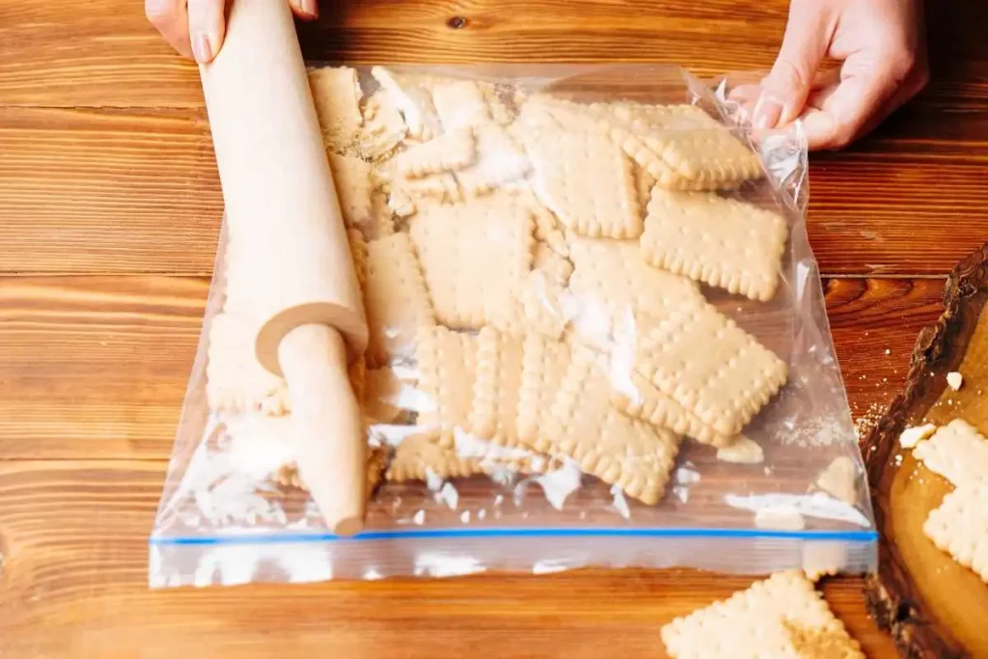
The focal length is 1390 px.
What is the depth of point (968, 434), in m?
0.535
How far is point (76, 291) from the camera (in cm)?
58.4
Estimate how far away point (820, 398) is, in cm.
55.2
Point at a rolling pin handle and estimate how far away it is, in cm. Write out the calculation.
Location: (327, 425)
Edges: (307, 324), (346, 534)
Apparent size = sqrt((346 - 307)**2 + (534 - 324)**2) = 214 px
True size ~ 7.5 cm
Depth = focal length * true size / apparent size = 1390 * 7.5 / 214 = 48.7 cm
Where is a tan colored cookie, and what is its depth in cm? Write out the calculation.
Location: (606, 433)
Edges: (561, 387), (663, 490)
Apparent size = sqrt((663 - 561)**2 + (490 - 387)**2) = 145 px
True size ~ 5.5 cm
Depth = focal length * true size / apparent size = 1390 * 5.5 / 145 = 52.7 cm
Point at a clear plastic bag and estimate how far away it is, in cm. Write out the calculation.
Location: (544, 352)
Edges: (174, 455), (816, 273)
Apparent size = sqrt((816 - 174)**2 + (455 - 273)**2) = 667 px
True size ~ 25.7 cm
Depth = focal length * true size / apparent size = 1390 * 25.7 / 667 = 53.6 cm
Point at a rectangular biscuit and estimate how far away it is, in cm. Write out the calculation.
Location: (685, 150)
Edges: (612, 125), (759, 173)
Apparent size = sqrt((759 - 612)**2 + (173 - 125)**2) = 155 px
True size ~ 6.6 cm
Depth = focal length * true size / apparent size = 1390 * 6.6 / 155 = 59.2 cm
